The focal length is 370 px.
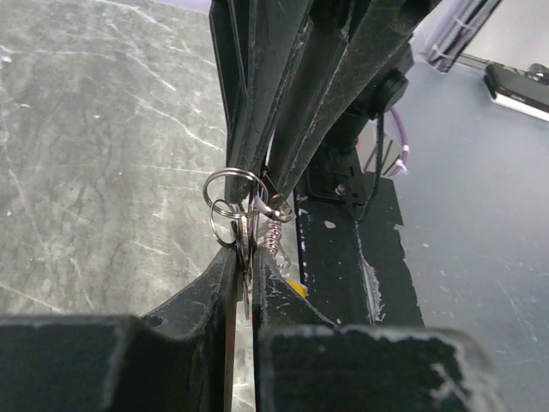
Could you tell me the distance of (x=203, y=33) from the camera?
52.3 centimetres

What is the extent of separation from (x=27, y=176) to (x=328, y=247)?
282mm

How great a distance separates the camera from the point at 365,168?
45.2 centimetres

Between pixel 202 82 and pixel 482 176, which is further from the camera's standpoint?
pixel 482 176

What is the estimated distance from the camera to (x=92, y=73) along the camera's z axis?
0.413 metres

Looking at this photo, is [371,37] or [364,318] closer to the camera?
[371,37]

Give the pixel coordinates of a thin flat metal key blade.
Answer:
(246, 278)

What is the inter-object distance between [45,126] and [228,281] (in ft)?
1.114

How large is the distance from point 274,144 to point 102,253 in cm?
22.9

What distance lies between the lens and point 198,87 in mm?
452

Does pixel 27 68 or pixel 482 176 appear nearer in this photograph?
pixel 27 68

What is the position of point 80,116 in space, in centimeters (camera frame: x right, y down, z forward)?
(-19.9, -9.2, 37.2)

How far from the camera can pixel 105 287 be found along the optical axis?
28.3 cm

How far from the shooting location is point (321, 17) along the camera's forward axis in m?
0.104

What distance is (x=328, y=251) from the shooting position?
1.195ft

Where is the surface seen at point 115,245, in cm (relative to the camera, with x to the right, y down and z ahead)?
(-13.3, 3.3, 30.5)

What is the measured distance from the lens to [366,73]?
10.6cm

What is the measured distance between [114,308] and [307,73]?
241mm
